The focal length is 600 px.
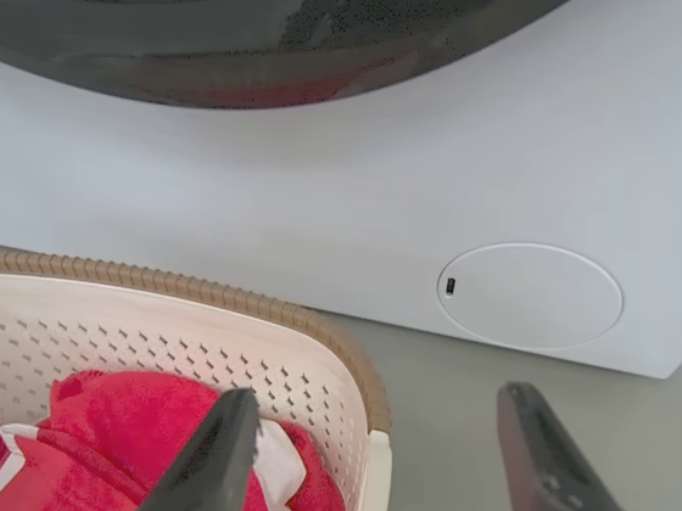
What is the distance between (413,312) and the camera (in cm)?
39.0

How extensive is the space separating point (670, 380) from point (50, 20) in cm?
40.8

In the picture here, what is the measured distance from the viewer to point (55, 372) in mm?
362

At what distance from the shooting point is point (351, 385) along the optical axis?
277 millimetres

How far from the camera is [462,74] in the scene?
23.8 centimetres

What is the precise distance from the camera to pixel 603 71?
0.219m

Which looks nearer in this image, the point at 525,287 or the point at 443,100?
the point at 443,100

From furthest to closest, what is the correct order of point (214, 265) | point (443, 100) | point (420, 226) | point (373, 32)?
point (214, 265)
point (420, 226)
point (443, 100)
point (373, 32)

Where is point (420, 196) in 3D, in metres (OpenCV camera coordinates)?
(0.041, -0.029, 0.302)

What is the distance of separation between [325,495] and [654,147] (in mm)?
240

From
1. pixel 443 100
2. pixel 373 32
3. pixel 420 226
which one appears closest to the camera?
pixel 373 32

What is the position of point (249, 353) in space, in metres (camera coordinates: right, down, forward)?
(-0.047, 0.051, 0.309)

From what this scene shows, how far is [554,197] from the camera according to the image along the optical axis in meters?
0.275

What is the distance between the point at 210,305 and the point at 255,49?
0.430ft

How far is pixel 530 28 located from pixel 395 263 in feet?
0.547

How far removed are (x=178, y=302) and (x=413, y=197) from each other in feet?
0.420

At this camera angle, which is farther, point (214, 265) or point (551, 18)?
point (214, 265)

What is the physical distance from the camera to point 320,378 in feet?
0.965

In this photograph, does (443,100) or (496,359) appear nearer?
(443,100)

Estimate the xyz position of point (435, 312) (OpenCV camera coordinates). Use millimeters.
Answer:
(62, 37, 383)

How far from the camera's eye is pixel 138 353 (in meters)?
0.339

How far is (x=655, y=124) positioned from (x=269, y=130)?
6.67 inches

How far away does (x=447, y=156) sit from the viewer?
275mm
